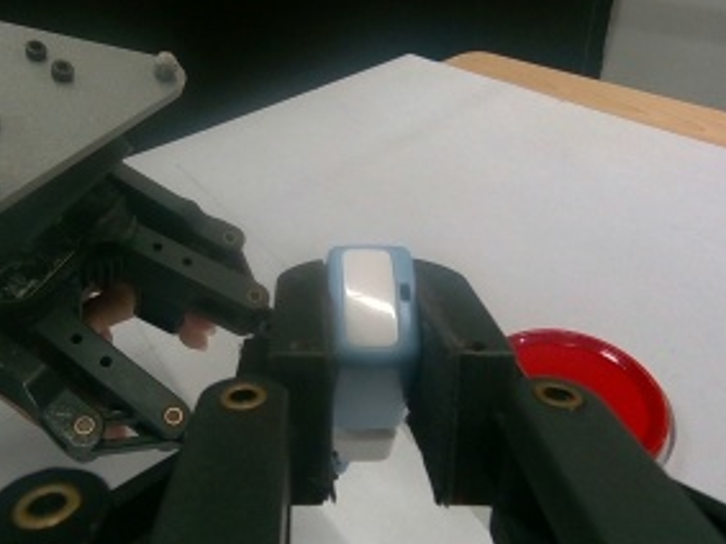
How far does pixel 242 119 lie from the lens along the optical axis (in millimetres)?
517

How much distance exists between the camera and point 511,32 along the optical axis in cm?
111.8

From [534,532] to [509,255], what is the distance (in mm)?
274

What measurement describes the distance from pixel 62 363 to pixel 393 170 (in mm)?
314

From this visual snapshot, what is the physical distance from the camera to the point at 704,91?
155.5 centimetres

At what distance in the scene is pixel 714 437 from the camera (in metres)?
0.230

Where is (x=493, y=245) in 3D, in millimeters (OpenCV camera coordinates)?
(77, -16, 340)

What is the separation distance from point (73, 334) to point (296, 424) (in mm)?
95

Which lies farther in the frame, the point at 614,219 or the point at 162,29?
the point at 162,29

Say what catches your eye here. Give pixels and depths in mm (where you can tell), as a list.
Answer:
- blue-and-white block [365,306]: 90 mm
- dish [599,388]

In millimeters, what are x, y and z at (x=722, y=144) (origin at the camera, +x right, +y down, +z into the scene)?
(267, -95, 438)

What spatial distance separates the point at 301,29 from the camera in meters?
0.697

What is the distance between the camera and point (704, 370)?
256 millimetres

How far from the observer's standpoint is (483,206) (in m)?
0.371

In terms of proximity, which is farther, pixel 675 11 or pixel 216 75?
pixel 675 11

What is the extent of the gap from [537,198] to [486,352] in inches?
12.52

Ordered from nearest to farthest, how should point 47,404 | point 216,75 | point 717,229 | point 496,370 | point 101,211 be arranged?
point 496,370 < point 47,404 < point 101,211 < point 717,229 < point 216,75

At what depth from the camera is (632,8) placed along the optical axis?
5.202ft
